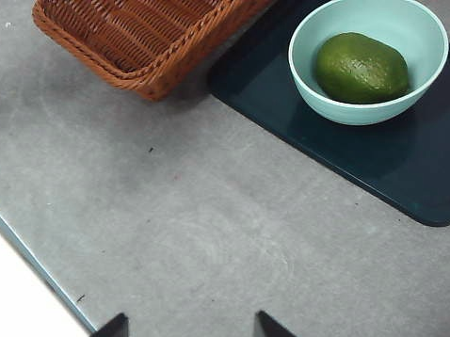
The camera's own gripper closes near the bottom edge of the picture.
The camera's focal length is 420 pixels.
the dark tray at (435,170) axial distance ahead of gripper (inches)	9
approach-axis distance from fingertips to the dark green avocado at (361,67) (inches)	10
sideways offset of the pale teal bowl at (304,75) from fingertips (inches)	right: 4
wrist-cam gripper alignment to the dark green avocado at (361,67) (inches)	right: 5, up: 3
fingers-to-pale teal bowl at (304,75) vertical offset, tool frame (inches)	up: 2
